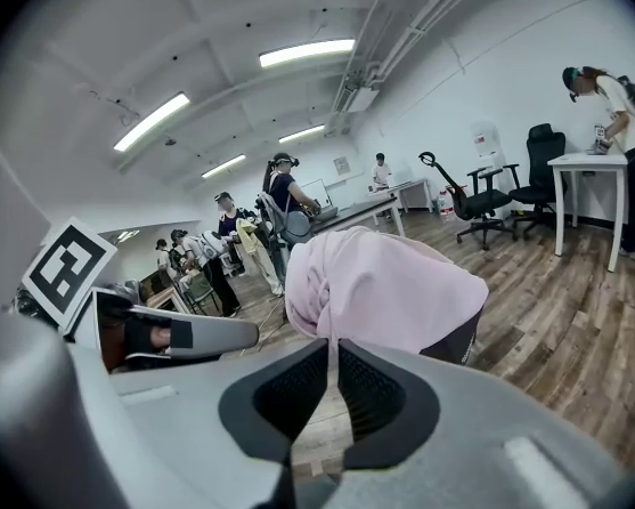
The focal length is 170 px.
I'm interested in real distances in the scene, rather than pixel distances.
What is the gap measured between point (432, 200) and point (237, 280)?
487.4cm

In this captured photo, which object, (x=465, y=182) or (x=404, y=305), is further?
(x=465, y=182)

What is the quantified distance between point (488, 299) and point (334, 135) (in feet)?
19.079

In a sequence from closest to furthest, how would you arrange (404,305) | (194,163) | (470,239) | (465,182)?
(404,305) < (470,239) < (465,182) < (194,163)

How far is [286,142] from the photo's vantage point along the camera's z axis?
15.564 feet

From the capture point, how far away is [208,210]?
16.081ft

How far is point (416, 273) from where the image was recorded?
0.684 feet

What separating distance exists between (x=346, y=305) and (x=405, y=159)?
160.13 inches

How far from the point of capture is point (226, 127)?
314.6cm

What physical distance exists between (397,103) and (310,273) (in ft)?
13.449

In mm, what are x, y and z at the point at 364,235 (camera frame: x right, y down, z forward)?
(72, -29, 259)

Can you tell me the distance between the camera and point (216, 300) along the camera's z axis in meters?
2.939

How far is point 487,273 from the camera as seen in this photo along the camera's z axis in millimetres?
968

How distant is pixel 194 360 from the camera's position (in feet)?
0.330

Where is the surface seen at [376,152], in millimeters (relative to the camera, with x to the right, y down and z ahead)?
(1553, -2768, 4078)

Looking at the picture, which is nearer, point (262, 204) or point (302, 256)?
point (302, 256)

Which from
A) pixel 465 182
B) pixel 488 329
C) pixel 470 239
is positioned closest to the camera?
pixel 488 329

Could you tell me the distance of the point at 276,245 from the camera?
5.155 feet

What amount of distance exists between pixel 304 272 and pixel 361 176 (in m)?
5.768

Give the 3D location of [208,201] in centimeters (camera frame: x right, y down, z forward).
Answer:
(-342.2, -162.8, 484.7)

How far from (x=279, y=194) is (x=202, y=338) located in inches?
61.93

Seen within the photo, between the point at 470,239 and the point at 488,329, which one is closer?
the point at 488,329

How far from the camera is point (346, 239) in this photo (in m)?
0.264
